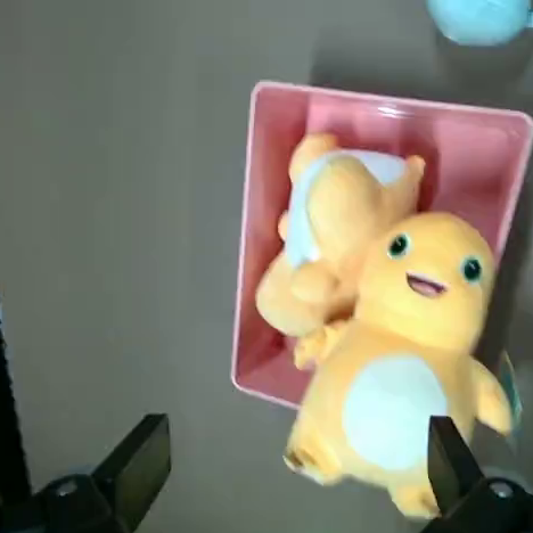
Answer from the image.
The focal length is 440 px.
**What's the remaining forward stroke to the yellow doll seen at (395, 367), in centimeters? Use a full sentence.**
In the gripper's forward direction, the gap from the tips to the yellow doll seen at (395, 367) measures 17.7 centimeters.

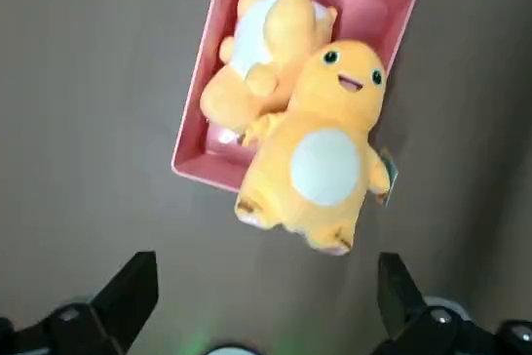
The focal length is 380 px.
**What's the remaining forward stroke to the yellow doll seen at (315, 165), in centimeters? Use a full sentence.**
In the gripper's forward direction, the gap from the tips to the yellow doll seen at (315, 165) measures 24.7 centimeters.

